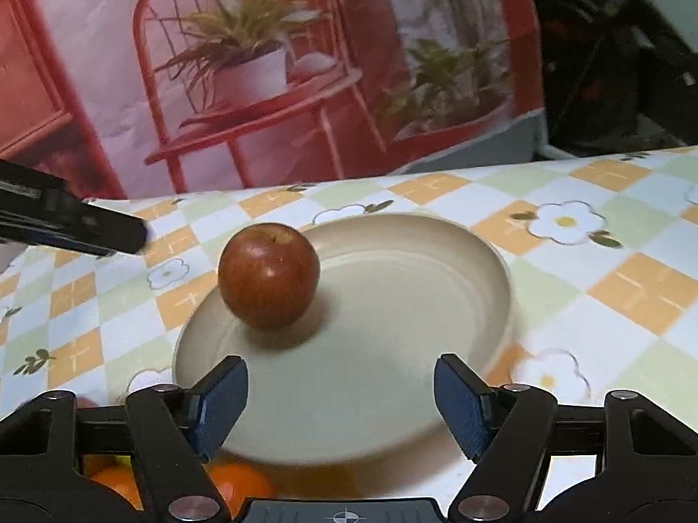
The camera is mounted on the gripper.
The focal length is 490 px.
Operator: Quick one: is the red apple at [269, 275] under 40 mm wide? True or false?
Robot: false
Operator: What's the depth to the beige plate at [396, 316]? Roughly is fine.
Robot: 28 cm
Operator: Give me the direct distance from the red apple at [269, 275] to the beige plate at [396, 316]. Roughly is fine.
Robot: 8 cm
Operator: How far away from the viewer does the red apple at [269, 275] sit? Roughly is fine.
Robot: 27 cm
